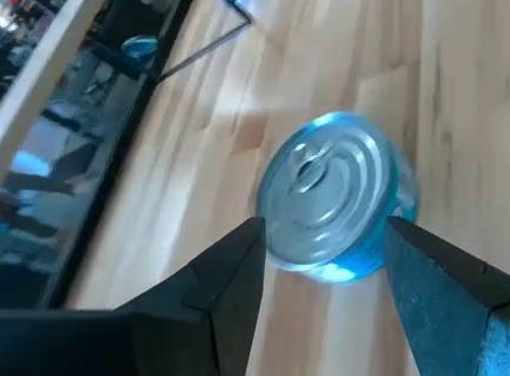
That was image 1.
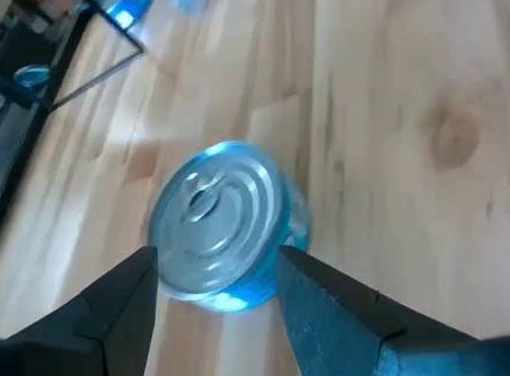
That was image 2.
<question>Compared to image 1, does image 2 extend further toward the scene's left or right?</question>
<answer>right</answer>
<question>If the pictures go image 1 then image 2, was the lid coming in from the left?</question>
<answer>no</answer>
